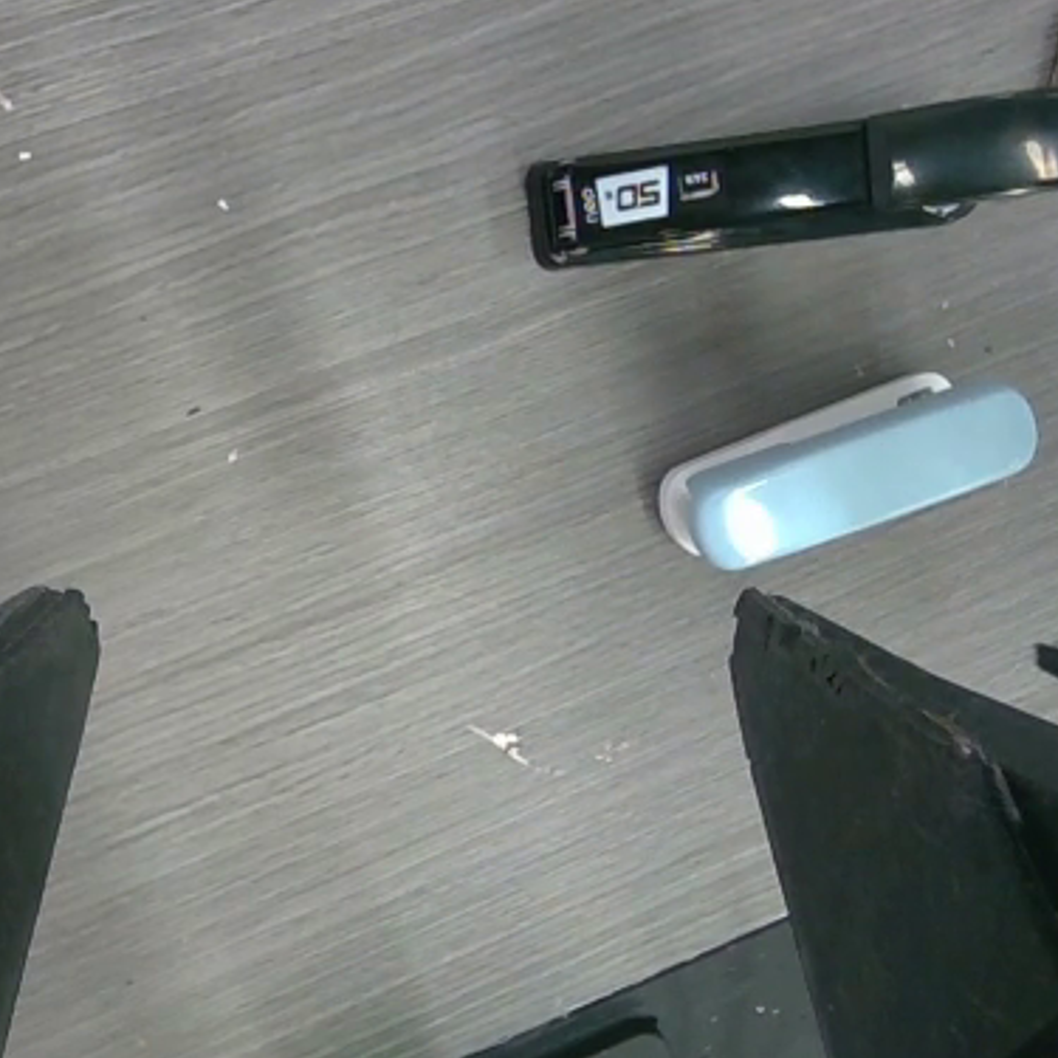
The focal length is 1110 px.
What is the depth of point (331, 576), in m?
0.34
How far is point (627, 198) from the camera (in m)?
0.30
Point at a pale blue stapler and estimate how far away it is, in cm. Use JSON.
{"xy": [909, 444], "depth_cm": 31.5}
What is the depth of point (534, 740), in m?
0.36
